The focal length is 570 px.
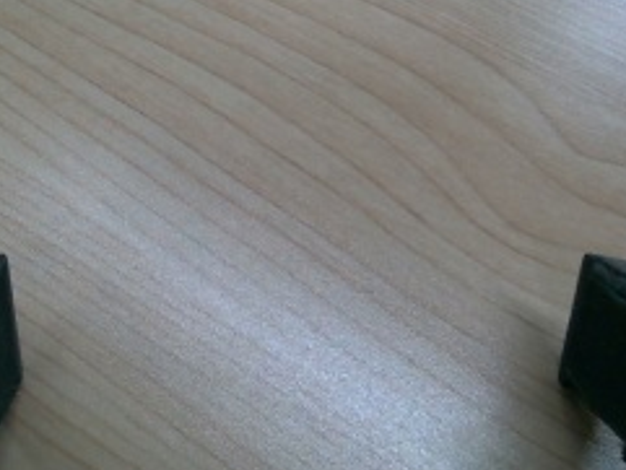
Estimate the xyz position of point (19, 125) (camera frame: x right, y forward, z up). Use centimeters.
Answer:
(-6.4, 11.5, 2.4)

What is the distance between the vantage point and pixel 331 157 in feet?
0.39

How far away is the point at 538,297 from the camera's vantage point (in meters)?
0.11

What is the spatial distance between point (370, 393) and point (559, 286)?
4.2cm

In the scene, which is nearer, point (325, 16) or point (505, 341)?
point (505, 341)

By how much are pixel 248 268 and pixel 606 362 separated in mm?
58

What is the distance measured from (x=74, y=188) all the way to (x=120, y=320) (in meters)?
0.03

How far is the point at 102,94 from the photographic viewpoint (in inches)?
4.77

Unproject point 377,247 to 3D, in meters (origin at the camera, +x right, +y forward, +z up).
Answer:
(0.012, 0.112, -0.003)

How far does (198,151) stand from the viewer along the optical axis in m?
0.12

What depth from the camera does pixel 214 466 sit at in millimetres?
90

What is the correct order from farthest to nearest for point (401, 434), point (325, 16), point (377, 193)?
1. point (325, 16)
2. point (377, 193)
3. point (401, 434)

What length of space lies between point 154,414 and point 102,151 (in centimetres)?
5.5

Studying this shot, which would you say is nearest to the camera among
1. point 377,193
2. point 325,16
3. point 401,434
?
point 401,434

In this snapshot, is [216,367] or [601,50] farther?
[601,50]

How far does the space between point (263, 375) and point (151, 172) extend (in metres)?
0.05

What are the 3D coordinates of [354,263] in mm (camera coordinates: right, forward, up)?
(7, 109, -5)

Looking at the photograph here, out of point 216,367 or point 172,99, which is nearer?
point 216,367

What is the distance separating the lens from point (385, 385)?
0.326ft

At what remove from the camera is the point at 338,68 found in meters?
0.13

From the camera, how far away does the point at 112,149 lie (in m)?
0.12

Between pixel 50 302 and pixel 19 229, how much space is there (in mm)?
17

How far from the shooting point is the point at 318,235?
111mm
